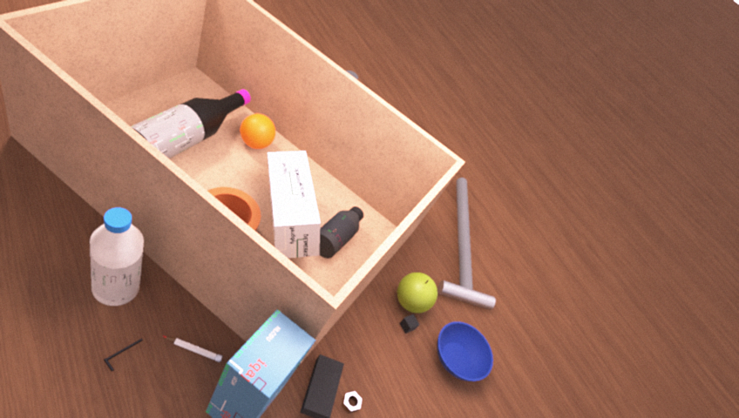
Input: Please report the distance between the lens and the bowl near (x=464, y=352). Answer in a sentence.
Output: From the lens, the bowl near (x=464, y=352) is about 0.885 metres away.
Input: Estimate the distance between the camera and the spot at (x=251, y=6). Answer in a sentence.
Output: Looking through the camera, the spot at (x=251, y=6) is about 0.924 metres away.
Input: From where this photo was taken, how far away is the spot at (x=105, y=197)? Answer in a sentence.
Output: The z-distance from the camera to the spot at (x=105, y=197) is 0.753 metres.
